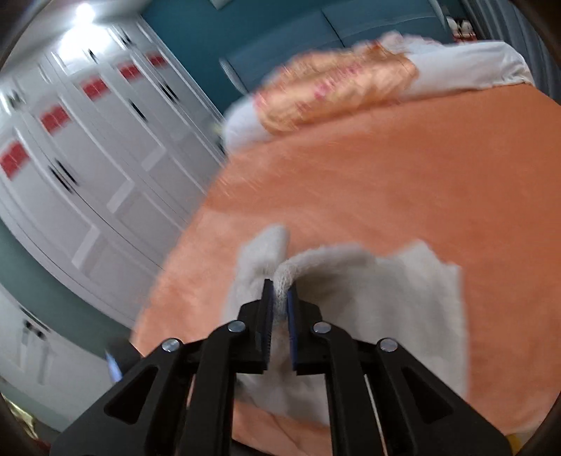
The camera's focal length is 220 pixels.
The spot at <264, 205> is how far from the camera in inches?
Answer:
About 25.1 inches
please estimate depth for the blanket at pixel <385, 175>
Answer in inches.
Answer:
About 17.4 inches
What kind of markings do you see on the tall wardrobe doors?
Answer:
The white doors have small red rectangular panels on them.
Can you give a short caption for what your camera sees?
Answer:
Gripper over a pale garment on a bed
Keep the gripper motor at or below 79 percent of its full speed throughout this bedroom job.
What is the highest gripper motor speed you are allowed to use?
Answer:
79 percent of full speed
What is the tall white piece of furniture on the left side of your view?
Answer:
It looks like a wardrobe or set of closet cabinets with dark handles.
